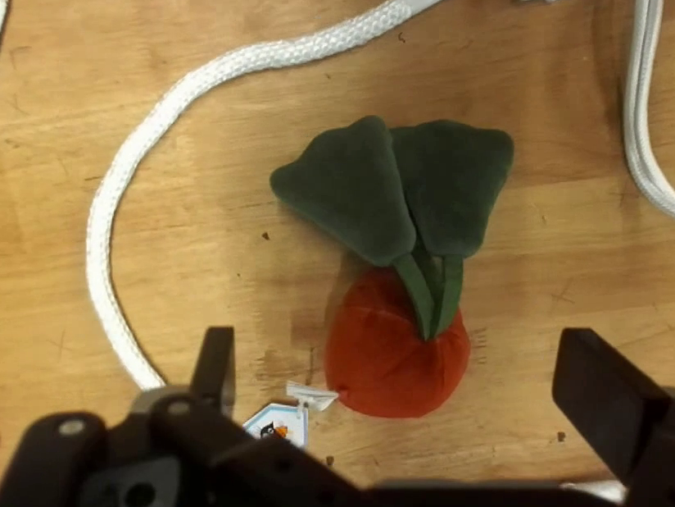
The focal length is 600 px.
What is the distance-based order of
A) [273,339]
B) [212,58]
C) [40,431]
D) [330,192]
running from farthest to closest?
[273,339] > [212,58] > [330,192] > [40,431]

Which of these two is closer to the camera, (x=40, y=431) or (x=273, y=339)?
(x=40, y=431)

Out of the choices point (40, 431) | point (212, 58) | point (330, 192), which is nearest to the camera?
point (40, 431)

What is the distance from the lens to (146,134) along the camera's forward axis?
0.326m

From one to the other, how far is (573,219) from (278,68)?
18.6 centimetres

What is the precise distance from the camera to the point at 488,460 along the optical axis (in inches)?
14.79

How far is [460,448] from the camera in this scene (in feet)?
1.227

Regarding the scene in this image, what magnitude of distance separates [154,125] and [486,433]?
0.266m

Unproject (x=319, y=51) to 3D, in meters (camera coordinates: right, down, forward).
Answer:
(-0.011, -0.109, 0.326)

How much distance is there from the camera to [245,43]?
1.086ft

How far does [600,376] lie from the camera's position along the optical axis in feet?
0.472

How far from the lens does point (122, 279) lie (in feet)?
1.145

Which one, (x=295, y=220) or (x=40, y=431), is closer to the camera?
(x=40, y=431)

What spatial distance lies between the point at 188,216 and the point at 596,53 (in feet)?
0.788

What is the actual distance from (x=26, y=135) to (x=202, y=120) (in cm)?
10.2

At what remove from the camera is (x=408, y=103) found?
339 mm

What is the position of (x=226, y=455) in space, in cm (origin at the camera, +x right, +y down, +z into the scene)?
(-1.7, 3.1, 9.2)

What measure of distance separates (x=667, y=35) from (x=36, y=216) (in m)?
0.363

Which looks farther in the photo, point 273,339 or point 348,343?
point 273,339

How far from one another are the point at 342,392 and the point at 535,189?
15.7cm

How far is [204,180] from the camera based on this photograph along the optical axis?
0.341 m

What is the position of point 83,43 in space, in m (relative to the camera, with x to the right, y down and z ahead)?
(-0.142, -0.117, 0.327)

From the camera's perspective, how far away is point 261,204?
0.345 meters
